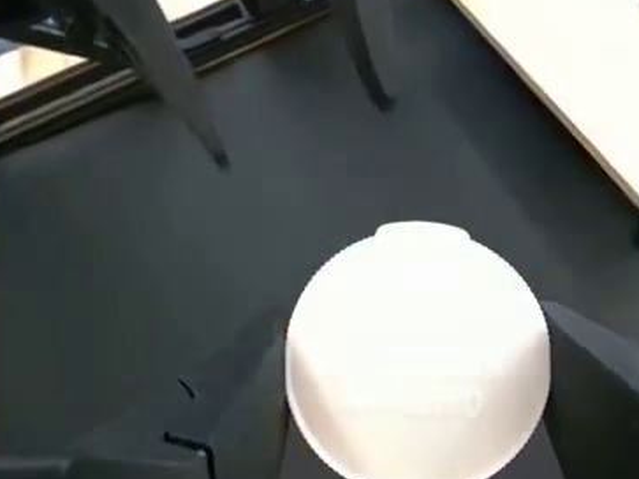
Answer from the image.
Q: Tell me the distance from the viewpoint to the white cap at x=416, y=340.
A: 0.088 metres.
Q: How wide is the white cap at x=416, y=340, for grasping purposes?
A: 0.043 metres.
